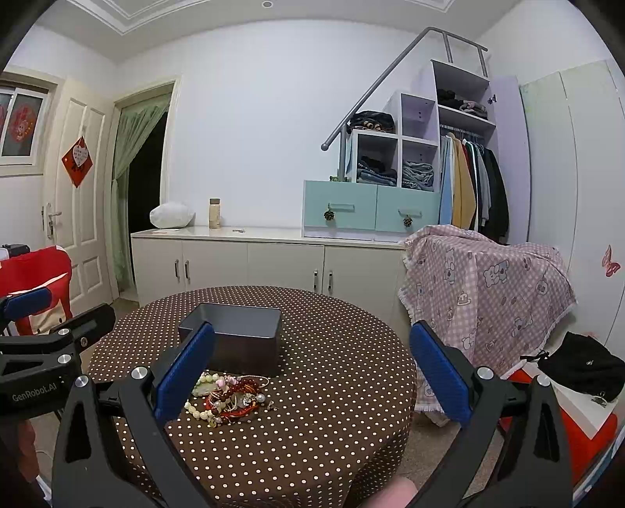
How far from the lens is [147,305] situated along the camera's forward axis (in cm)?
46.5

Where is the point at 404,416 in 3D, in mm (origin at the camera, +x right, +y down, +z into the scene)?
(112, 195, 229)

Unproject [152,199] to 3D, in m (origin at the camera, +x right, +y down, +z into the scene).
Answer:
(-1.573, -0.543, 1.960)

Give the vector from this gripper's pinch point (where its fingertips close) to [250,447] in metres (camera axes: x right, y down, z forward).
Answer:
(-0.064, 0.160, 0.053)

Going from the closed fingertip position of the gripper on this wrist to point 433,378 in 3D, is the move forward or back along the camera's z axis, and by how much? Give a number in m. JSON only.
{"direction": "back", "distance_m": 0.046}

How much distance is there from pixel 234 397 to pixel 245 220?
4.730 feet

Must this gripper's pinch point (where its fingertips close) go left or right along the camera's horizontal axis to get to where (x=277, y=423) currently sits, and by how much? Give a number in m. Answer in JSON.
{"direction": "left", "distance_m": 0.040}

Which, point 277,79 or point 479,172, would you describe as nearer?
point 479,172

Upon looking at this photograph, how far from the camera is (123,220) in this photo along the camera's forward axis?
196.9 centimetres

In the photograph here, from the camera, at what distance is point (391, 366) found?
326mm

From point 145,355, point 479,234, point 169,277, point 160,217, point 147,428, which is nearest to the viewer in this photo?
point 147,428

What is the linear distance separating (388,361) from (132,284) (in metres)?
2.727

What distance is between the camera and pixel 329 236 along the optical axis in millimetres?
1227

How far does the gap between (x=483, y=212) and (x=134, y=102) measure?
9.762ft

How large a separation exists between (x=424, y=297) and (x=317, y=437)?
3.186 ft

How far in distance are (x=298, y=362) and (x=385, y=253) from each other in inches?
35.15

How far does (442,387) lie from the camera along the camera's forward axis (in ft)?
0.246

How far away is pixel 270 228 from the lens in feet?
5.000

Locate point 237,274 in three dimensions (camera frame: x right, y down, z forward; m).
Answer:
(-0.372, 0.096, 1.168)

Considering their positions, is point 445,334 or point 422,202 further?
point 422,202

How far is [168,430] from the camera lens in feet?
0.580

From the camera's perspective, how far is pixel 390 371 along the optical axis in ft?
1.035

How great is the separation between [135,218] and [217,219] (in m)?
1.383

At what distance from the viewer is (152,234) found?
3.818ft

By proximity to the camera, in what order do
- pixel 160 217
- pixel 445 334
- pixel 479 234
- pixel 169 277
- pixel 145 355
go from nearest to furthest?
pixel 145 355
pixel 445 334
pixel 479 234
pixel 169 277
pixel 160 217

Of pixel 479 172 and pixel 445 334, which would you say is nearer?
pixel 445 334

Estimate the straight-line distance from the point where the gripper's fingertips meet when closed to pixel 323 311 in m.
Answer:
0.414
